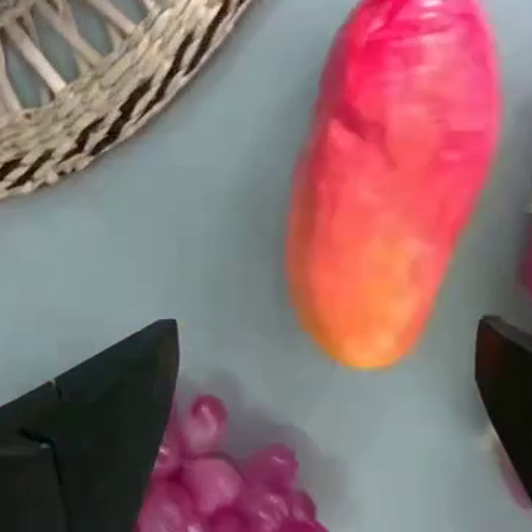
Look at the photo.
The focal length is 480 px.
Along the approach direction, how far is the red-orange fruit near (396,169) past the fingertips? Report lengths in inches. About 1.2 inches
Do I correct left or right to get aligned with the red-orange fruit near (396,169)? Right
